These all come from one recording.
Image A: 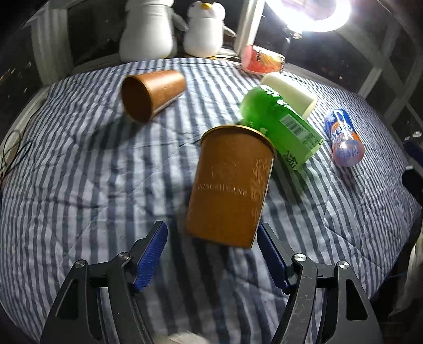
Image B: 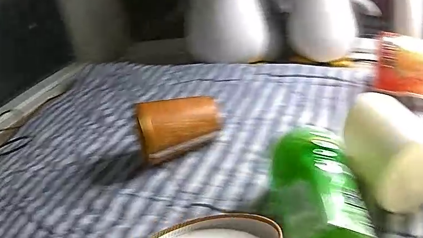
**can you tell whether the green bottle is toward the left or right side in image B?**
Right.

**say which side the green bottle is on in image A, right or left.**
Right.

